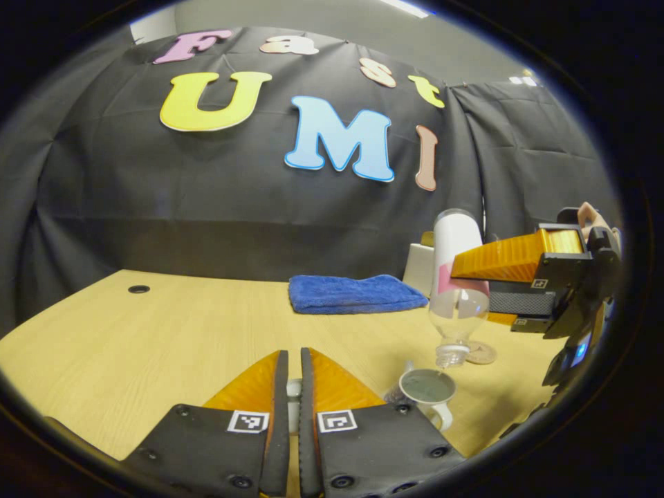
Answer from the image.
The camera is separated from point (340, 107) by 63cm.
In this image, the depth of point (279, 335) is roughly 34cm.
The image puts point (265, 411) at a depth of 6cm.
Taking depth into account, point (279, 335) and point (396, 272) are 57cm apart.
